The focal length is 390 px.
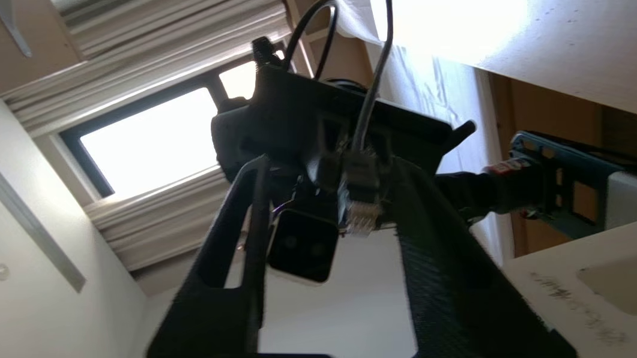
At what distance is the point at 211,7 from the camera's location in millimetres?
2497

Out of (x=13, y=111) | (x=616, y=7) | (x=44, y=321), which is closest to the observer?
(x=616, y=7)

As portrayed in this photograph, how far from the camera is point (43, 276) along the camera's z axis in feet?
6.865

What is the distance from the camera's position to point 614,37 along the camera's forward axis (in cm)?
40.7

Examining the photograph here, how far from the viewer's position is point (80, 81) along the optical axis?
247.9 cm

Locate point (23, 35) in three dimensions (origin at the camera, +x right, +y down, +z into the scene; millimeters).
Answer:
(-628, -307, 788)

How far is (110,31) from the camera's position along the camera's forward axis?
8.029ft

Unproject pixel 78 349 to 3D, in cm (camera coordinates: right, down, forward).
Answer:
(-142.6, 101.2, 219.0)

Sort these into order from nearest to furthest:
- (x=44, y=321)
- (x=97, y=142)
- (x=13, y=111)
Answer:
(x=44, y=321) → (x=13, y=111) → (x=97, y=142)

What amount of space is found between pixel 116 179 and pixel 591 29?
10.229 feet

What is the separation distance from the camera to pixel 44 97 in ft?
8.067

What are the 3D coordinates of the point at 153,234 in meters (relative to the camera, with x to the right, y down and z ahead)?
(-1.312, 0.439, 2.995)

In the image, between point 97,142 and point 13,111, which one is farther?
point 97,142

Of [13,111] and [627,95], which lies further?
[13,111]

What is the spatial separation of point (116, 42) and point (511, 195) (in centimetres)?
264.8

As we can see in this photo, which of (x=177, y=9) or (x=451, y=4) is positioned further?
(x=177, y=9)

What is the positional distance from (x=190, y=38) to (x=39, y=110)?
1113 mm

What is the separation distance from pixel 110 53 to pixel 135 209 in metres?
1.129

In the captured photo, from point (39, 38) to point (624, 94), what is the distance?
107.6 centimetres

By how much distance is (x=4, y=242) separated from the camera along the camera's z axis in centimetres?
189.8

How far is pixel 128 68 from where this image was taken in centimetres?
254.3

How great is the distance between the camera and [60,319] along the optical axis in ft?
6.995

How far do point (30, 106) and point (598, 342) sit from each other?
3.090 metres
